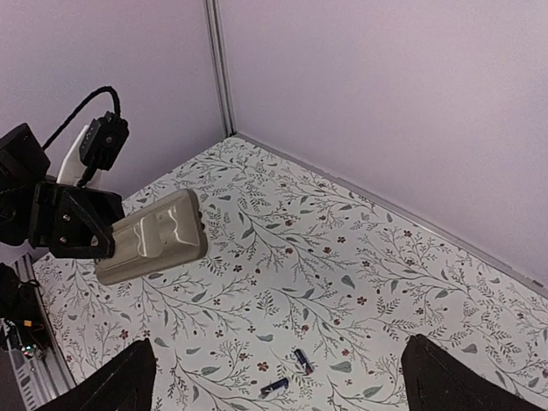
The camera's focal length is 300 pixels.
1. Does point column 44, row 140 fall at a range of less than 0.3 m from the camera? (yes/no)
no
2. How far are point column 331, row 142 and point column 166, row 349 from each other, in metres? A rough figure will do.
0.57
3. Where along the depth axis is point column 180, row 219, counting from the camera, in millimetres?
190
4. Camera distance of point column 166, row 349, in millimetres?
439
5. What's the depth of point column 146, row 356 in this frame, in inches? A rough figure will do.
3
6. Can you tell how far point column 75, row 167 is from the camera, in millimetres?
247
